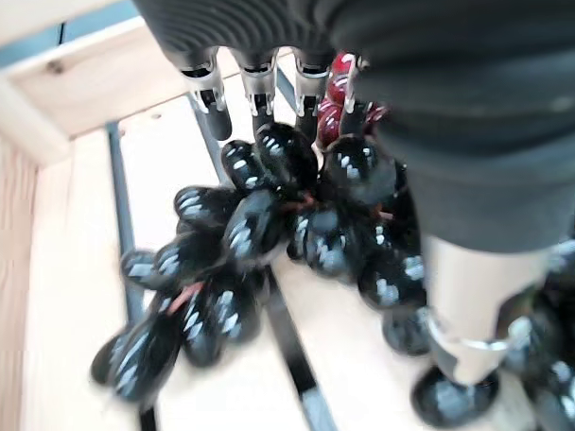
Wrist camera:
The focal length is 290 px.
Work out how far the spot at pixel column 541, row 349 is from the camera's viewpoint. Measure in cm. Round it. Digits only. 9
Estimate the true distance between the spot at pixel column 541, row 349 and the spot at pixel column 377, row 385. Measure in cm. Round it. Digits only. 7
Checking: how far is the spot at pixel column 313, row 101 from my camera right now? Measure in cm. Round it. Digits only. 15
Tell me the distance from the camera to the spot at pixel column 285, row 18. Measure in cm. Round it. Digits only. 7
